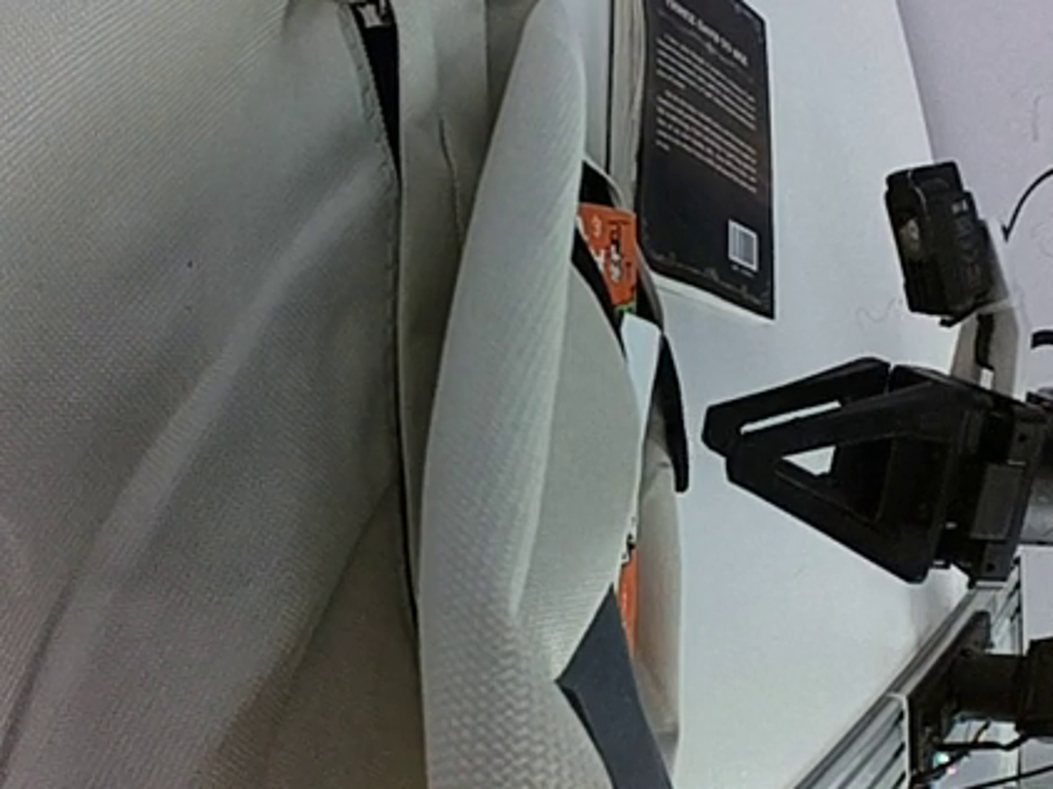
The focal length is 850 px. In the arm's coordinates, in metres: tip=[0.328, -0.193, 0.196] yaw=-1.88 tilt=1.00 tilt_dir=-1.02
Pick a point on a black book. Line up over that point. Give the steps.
Black book: pixel (709, 111)
Where the gripper would land: (85, 564)
Error right in the image ≈ 0.307 m
Error up in the image ≈ 0.240 m
Image right, in the arm's axes = (cos(yaw), sin(yaw)) = (cos(-1.88), sin(-1.88)) = (-0.304, -0.953)
Image up, in the arm's axes = (-sin(yaw), cos(yaw)) = (0.953, -0.304)
Move = error right * image right + error up * image up = 0.307 * (-0.304, -0.953) + 0.240 * (0.953, -0.304) = (0.135, -0.366) m
Target = tip + move = (0.328, -0.193) + (0.135, -0.366) = (0.463, -0.559) m
Length of the move = sqrt(0.135^2 + (-0.366)^2) = 0.390 m
Lined up before the move (within 0.02 m)? 0.390 >= 0.02, so no
